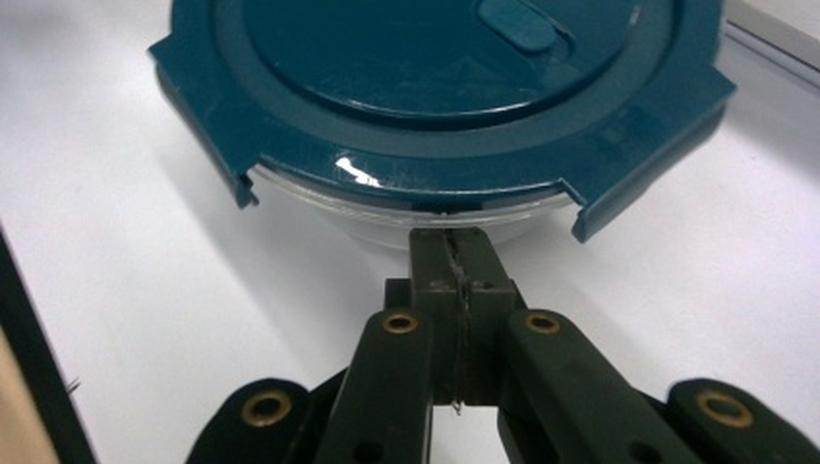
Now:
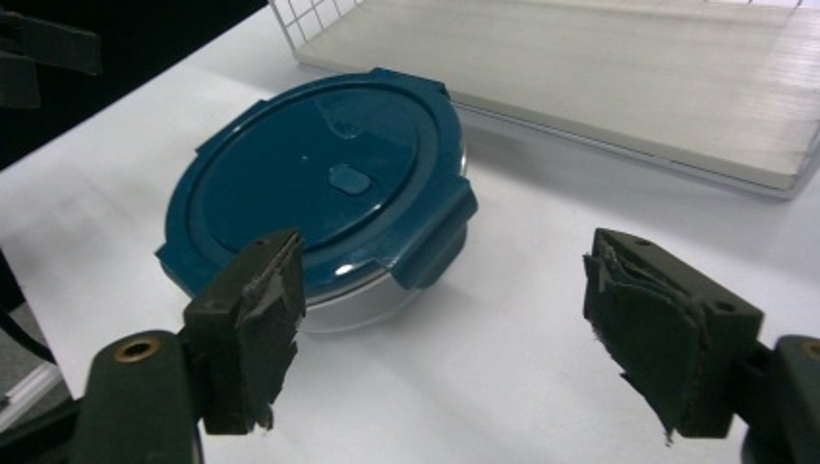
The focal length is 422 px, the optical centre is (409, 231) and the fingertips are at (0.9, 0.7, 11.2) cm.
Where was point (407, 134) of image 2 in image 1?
out of view
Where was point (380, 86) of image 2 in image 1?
out of view
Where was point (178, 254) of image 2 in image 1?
[193, 63]
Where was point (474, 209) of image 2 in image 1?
[706, 136]
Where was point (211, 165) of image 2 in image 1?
out of view
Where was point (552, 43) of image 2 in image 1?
out of view
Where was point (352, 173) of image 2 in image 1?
[524, 10]
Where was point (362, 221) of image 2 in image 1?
[537, 104]
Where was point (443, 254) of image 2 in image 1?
[634, 195]
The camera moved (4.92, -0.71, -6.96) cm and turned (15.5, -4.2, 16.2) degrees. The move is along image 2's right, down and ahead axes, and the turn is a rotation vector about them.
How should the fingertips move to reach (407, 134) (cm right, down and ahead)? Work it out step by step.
Match in image 1: out of view, so can't triangulate
Estimated depth ≈ 19.7 cm
Right of the camera = (x - centre x) * depth / focal length = (407 - 409) * 19.7 / 422 = -0.1 cm
Down from the camera = (y - centre y) * depth / focal length = (134 - 231) * 19.7 / 422 = -4.5 cm
Offset = (right, down, depth) - fingertips = (-0.1, -4.5, 19.7) - (0.9, 0.7, 11.2) = (-1.0, -5.2, 8.5) cm
Between the fingers? no
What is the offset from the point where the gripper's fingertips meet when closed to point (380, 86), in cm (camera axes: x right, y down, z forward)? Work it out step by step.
Match in image 1: out of view, so can't triangulate
Estimated depth ≈ 22.7 cm
Right of the camera = (x - centre x) * depth / focal length = (380 - 409) * 22.7 / 422 = -1.6 cm
Down from the camera = (y - centre y) * depth / focal length = (86 - 231) * 22.7 / 422 = -7.8 cm
Offset = (right, down, depth) - fingertips = (-1.6, -7.8, 22.7) - (0.9, 0.7, 11.2) = (-2.5, -8.5, 11.5) cm
Between the fingers? no
